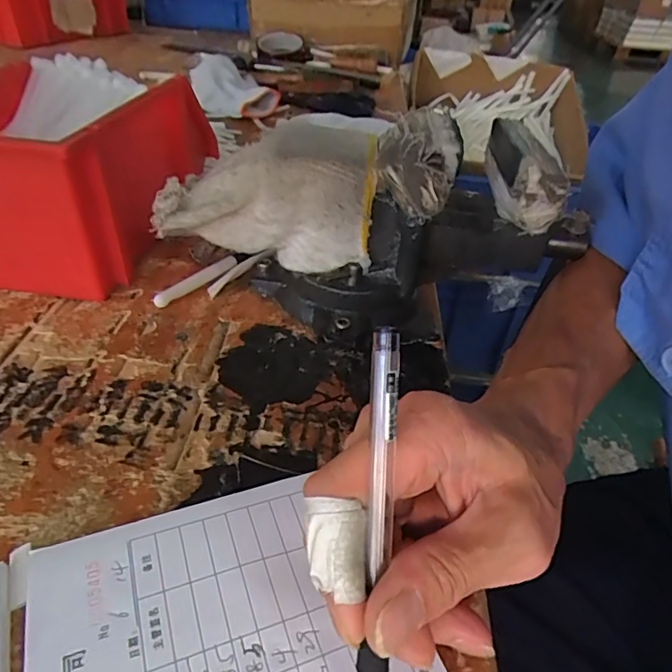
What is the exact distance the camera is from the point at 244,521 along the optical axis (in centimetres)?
23.0

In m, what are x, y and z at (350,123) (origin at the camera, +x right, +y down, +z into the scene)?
(0.018, -0.266, 0.646)

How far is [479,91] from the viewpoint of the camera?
1117 millimetres

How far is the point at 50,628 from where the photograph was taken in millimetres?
190

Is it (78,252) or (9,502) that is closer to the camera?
(9,502)

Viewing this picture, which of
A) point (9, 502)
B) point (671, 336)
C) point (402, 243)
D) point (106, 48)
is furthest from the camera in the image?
point (106, 48)

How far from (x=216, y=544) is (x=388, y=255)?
8.35 inches

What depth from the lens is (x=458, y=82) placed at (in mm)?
1111

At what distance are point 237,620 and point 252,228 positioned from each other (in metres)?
0.221

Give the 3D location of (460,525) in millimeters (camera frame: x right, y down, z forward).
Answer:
(44, 67, 183)

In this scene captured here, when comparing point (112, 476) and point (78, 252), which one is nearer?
point (112, 476)

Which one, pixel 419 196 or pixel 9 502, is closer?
pixel 9 502

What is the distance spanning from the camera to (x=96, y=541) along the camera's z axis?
0.713 feet

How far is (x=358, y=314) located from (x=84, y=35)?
141.8 centimetres

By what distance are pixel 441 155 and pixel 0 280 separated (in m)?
0.312

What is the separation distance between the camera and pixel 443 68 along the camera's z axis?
1.091 metres

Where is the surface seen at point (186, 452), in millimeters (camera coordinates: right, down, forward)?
(-78, 61, 270)

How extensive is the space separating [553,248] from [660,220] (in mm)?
83

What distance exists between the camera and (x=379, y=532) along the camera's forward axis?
169 mm

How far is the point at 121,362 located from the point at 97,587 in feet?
0.491

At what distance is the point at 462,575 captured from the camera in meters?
0.170

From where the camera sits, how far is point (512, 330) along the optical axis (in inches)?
40.75

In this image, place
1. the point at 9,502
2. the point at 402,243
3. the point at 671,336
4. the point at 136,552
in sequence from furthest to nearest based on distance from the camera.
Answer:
1. the point at 402,243
2. the point at 671,336
3. the point at 9,502
4. the point at 136,552
